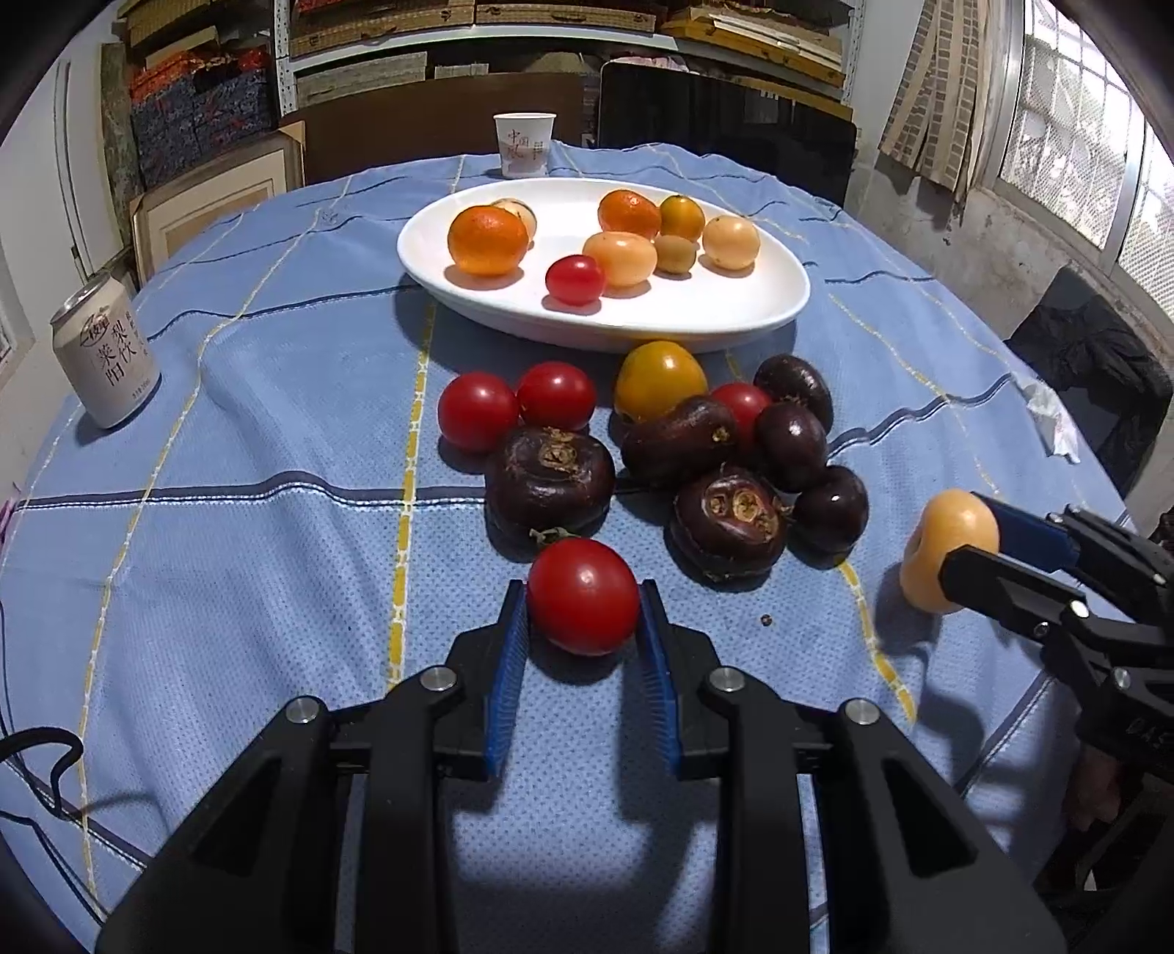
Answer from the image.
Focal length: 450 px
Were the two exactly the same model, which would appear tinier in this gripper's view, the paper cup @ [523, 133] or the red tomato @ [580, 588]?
The paper cup.
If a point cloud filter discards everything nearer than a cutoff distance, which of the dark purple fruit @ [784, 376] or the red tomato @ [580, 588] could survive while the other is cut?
The dark purple fruit.
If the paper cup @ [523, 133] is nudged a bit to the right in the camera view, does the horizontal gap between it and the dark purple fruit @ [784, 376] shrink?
Yes.
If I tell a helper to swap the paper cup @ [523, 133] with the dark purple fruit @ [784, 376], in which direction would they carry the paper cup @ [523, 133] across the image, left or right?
Right.
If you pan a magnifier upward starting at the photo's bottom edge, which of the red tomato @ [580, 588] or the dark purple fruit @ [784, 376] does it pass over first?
The red tomato.
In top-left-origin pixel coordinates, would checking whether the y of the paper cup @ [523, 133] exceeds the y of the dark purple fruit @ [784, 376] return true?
No.
